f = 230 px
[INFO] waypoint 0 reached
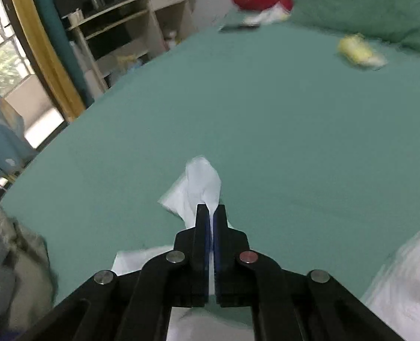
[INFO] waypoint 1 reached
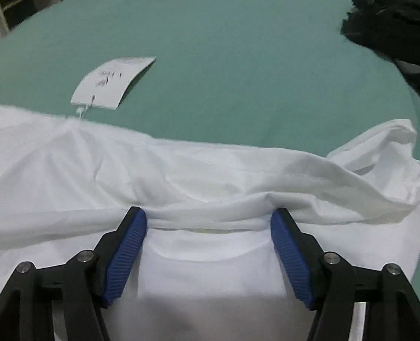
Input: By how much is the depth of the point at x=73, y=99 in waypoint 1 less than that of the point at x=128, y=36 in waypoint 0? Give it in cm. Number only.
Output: 121.3
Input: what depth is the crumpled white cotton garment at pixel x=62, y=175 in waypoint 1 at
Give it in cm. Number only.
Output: 13.3
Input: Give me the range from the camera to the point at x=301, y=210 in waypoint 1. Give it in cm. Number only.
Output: 11.1
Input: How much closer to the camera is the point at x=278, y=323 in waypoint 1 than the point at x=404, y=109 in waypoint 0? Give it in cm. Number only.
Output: 15.6
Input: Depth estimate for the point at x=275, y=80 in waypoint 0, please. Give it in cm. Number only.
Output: 37.5
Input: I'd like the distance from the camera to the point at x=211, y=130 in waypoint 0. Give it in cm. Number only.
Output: 31.3
